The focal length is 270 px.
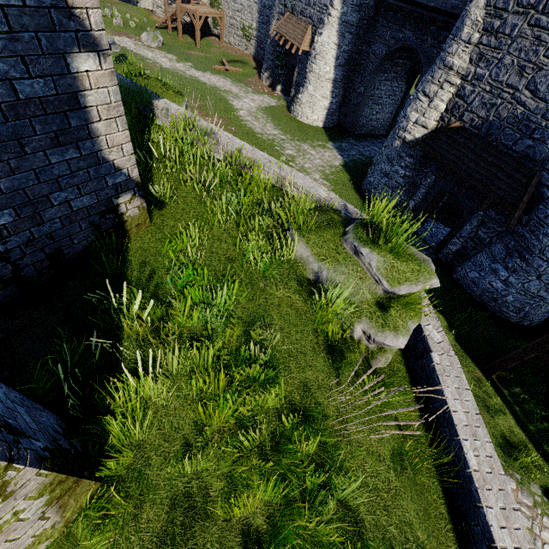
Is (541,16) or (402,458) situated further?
(541,16)

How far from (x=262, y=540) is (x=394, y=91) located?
27.7 m

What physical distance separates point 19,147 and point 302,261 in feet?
14.2

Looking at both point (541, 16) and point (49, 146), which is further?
point (541, 16)

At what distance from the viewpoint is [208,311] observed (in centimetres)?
421

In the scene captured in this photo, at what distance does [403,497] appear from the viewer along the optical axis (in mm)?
3424

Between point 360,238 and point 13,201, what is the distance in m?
5.16

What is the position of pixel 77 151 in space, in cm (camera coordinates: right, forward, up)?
(-265, 370, 166)

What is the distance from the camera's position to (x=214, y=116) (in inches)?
835

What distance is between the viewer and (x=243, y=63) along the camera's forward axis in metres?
30.9

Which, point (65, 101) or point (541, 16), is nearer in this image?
point (65, 101)

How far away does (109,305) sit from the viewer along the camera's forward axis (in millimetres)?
4297

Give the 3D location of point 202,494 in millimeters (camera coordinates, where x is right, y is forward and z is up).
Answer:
(-796, 3049, -2444)

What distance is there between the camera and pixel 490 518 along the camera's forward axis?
342cm

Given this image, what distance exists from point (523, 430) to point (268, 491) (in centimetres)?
1021

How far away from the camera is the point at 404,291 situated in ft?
15.9

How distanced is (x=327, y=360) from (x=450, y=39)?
15695mm

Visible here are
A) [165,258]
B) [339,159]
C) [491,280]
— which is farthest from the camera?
[339,159]

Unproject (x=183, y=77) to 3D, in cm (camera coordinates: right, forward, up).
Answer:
(-829, 2491, 1786)

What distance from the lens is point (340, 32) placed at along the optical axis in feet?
63.3

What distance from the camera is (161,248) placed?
17.2 ft

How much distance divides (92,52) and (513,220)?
13.4 metres

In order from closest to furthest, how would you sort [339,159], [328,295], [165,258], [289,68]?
[328,295] → [165,258] → [339,159] → [289,68]
